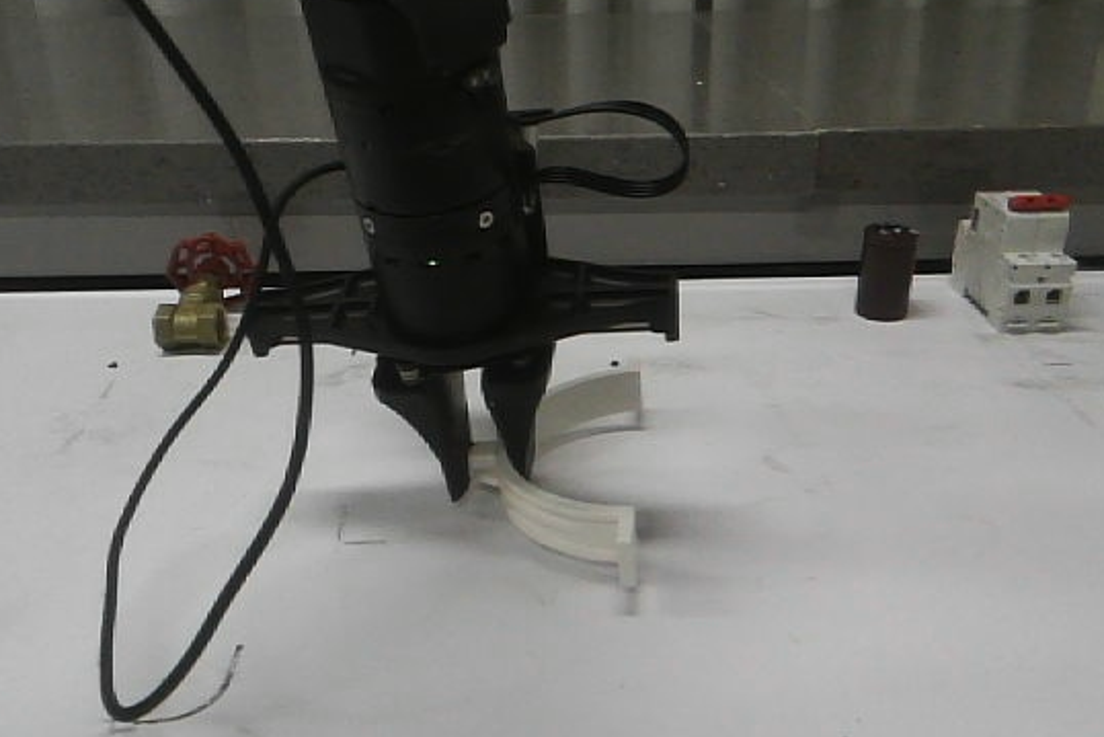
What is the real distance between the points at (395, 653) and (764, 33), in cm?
111.3
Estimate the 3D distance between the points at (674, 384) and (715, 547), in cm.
14.4
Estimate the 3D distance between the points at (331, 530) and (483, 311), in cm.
12.5
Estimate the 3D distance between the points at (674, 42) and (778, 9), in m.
0.17
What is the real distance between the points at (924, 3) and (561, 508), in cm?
107.4
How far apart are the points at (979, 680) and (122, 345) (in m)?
0.48
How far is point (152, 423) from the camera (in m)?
0.50
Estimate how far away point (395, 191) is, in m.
0.32
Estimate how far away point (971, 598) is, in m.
0.37
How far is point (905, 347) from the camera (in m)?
0.56
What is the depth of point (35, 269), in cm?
66.4
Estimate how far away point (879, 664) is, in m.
0.34
